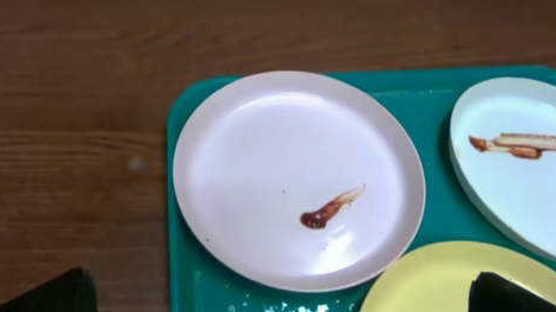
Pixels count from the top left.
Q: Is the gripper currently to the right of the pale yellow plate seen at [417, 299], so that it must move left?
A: no
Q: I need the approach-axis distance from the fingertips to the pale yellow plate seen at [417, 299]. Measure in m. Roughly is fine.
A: It's 0.12 meters.
